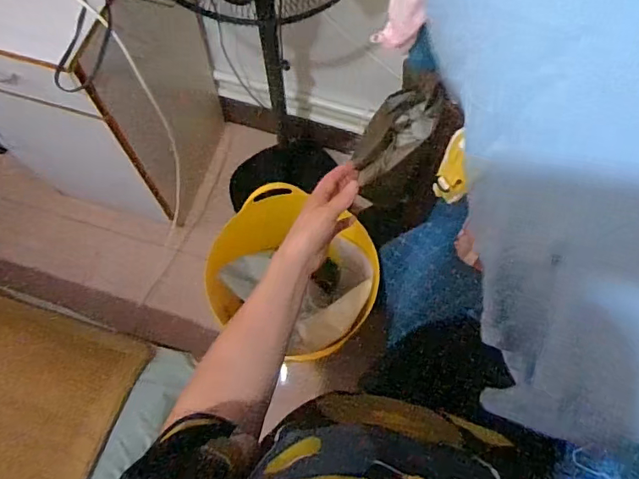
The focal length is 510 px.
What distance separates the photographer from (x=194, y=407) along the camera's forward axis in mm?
499

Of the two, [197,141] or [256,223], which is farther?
[197,141]

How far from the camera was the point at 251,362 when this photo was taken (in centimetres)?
54.8

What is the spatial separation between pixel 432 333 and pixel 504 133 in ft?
2.833

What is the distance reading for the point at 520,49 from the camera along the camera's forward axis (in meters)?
0.333

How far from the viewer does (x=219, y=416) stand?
0.491m

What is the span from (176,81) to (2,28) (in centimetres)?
53.7

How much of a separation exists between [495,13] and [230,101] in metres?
1.411

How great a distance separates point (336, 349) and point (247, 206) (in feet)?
1.380

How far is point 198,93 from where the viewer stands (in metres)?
1.559

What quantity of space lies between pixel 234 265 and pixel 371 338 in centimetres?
38.3

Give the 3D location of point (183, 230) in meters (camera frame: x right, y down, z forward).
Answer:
(-0.462, -0.030, 1.736)

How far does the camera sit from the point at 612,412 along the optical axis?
39.0 cm

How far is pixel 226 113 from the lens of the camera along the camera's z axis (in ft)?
5.513

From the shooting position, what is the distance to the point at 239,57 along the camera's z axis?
4.612 feet

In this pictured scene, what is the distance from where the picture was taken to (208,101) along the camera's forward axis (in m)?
1.602

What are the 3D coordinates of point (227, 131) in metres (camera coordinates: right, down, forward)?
(-0.311, -0.364, 1.720)

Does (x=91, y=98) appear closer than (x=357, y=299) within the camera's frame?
Yes

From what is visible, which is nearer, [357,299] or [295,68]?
[357,299]

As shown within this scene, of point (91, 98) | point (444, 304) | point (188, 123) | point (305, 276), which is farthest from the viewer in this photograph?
point (188, 123)

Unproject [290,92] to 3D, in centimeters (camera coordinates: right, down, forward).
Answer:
(-8.9, -45.2, 156.3)

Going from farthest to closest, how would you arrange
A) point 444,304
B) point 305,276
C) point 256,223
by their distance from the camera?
point 256,223 > point 444,304 > point 305,276

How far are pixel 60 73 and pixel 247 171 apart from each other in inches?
32.81
